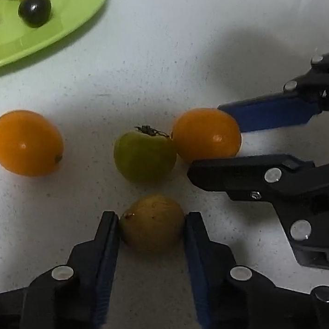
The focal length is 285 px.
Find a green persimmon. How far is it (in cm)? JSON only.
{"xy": [144, 155], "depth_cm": 12.5}
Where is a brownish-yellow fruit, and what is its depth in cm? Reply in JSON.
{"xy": [152, 224], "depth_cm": 10.8}
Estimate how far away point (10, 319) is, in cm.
6.0
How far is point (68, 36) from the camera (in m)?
0.20
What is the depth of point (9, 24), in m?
0.20
